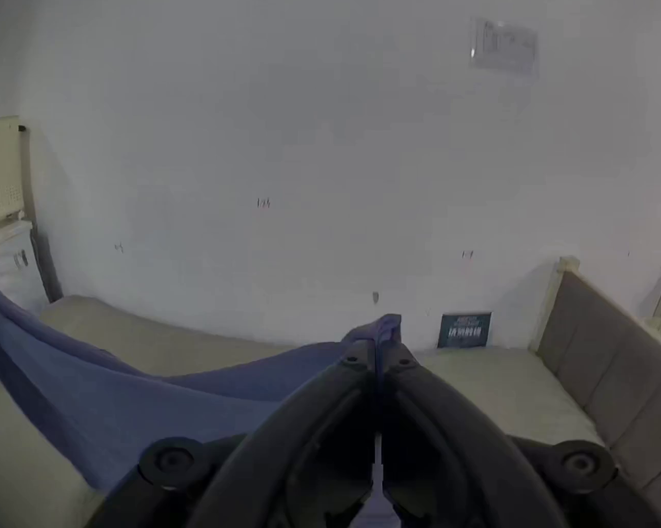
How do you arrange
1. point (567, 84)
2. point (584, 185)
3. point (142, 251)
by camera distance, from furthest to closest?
point (142, 251) → point (584, 185) → point (567, 84)

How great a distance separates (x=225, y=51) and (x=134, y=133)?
16.54 inches

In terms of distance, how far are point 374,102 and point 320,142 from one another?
179 millimetres

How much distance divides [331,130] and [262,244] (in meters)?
0.387

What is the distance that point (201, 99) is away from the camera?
2.368ft

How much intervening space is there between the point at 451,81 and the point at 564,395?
0.922 m

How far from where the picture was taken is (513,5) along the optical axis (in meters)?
0.482

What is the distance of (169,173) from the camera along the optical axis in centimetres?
82.3

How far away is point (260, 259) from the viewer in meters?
0.886

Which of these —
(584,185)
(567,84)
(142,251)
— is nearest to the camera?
(567,84)

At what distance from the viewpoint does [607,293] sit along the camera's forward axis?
771 millimetres

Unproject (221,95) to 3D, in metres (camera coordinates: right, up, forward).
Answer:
(-0.332, 0.462, 0.711)

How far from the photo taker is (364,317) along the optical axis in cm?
91.8

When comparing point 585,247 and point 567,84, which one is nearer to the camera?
point 567,84

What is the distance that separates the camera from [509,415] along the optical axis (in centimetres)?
58.0

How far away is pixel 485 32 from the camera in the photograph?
540 millimetres

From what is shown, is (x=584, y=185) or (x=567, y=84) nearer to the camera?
(x=567, y=84)

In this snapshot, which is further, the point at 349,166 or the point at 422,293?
the point at 422,293

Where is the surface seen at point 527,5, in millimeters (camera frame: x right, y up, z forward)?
(546, 744, 469)

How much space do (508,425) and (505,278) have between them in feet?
1.506

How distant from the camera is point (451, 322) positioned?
0.893 m

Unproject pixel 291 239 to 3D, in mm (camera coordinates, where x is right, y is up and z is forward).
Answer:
(-114, 70, 848)

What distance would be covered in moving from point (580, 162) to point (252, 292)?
1130 millimetres
